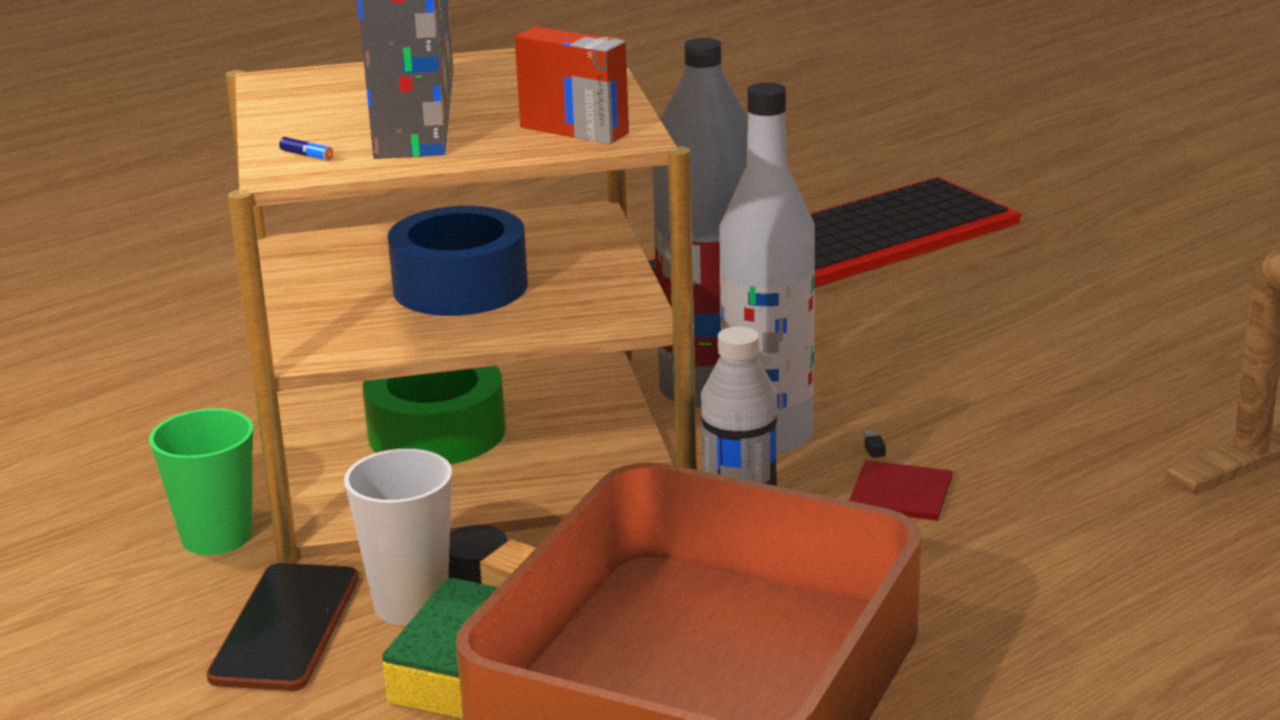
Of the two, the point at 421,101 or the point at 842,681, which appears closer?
the point at 842,681

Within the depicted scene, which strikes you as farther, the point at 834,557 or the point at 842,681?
the point at 834,557

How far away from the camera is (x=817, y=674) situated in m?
1.340

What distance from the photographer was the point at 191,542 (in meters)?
1.505

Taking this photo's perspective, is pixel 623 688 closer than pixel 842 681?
No

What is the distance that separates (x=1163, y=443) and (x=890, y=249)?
422mm

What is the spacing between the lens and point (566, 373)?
1740mm

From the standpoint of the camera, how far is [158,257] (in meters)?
2.029

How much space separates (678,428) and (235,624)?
36.1 centimetres

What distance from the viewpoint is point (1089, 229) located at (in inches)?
79.38

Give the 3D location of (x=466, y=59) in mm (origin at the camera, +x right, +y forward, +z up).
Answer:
(-142, 1617, 247)

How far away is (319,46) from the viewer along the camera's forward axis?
2.658m

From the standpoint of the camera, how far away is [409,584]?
1394mm

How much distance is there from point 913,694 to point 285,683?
16.76 inches

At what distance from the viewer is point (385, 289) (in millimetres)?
1563

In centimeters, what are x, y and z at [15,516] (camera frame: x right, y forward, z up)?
(-49.7, 156.9, -12.5)

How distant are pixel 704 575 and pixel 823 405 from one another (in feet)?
0.948
